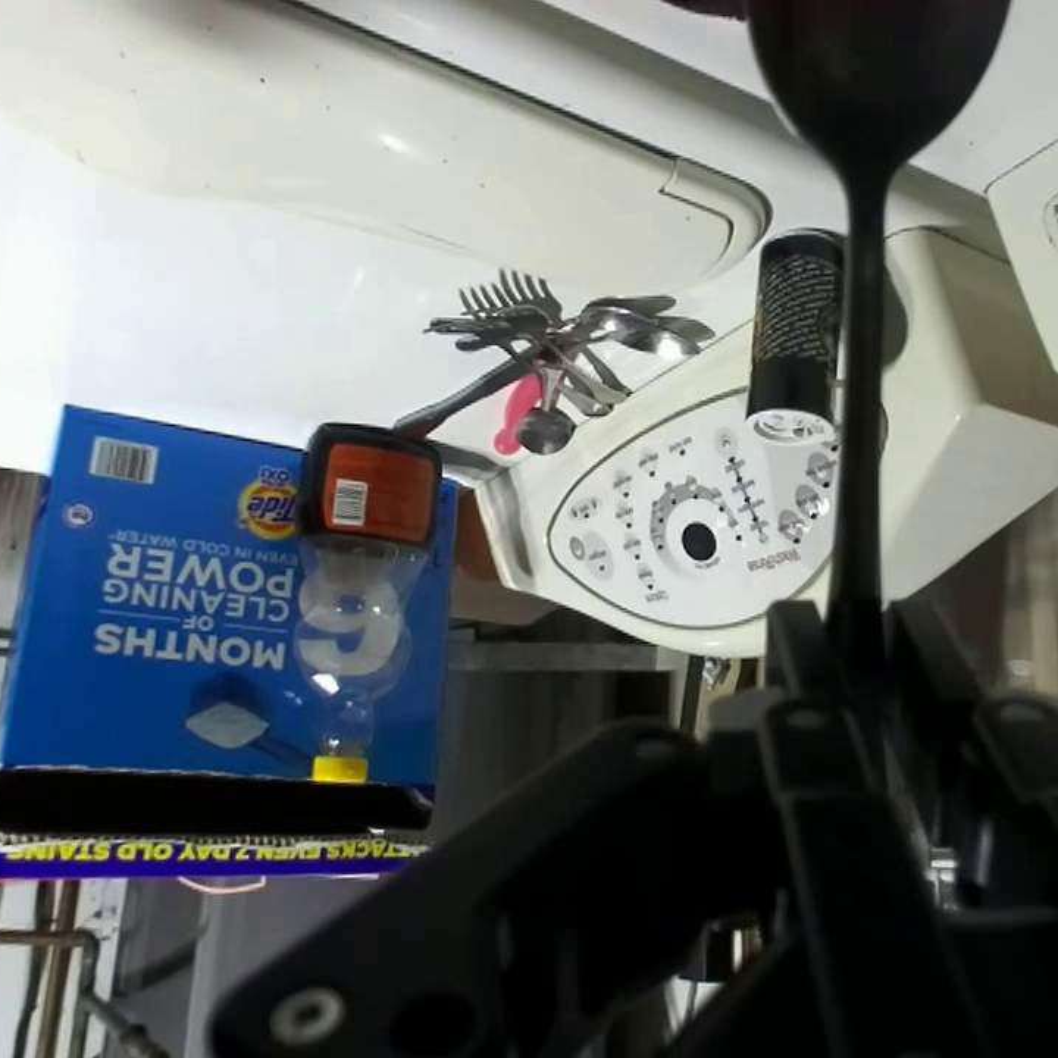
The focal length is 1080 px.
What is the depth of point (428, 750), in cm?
82.0
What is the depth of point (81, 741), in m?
0.706
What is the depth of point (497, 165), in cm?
44.3
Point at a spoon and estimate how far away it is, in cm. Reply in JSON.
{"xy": [872, 63], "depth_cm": 16.5}
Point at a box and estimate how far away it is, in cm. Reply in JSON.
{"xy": [160, 703], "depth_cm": 73.4}
